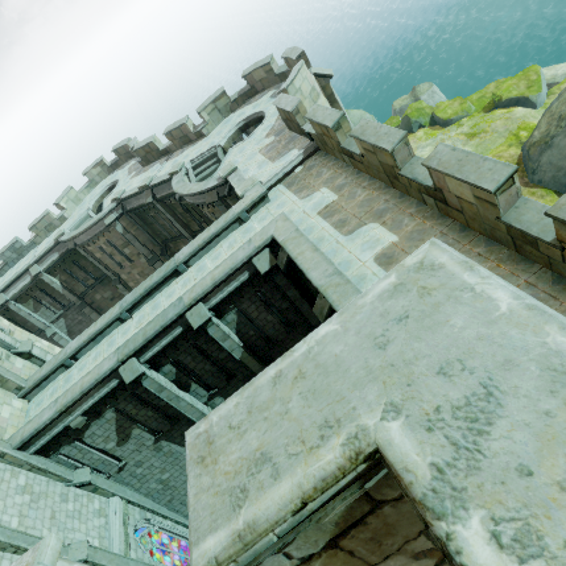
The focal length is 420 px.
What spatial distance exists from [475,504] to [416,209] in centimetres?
1203

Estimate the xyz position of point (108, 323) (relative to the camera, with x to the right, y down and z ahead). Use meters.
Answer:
(-7.41, 1.75, 17.67)

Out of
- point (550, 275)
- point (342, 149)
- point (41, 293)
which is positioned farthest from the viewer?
point (41, 293)

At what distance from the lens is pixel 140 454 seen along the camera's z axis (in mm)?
17851

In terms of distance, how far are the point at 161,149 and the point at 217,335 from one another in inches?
765

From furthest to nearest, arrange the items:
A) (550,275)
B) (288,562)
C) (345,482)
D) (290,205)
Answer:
(290,205), (550,275), (288,562), (345,482)

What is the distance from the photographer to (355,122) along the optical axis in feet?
121

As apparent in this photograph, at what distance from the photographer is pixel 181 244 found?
106ft

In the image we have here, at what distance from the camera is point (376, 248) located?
12.1 metres

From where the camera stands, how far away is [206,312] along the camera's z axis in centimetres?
1483

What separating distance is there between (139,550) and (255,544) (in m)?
19.6

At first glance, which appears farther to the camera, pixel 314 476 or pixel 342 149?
pixel 342 149

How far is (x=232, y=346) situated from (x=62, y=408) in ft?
21.5

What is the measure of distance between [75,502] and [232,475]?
18661 mm

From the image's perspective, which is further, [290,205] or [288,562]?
[290,205]

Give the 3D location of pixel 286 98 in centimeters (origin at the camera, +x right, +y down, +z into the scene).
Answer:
(14, -802, 1882)

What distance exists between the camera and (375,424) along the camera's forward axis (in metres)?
1.22

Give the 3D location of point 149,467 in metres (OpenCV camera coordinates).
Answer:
(-5.97, 8.25, 18.32)

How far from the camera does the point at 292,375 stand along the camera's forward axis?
1637 millimetres

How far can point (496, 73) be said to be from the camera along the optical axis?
57607mm

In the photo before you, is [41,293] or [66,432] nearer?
[66,432]

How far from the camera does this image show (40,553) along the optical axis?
1.78m

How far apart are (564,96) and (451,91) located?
1667 inches
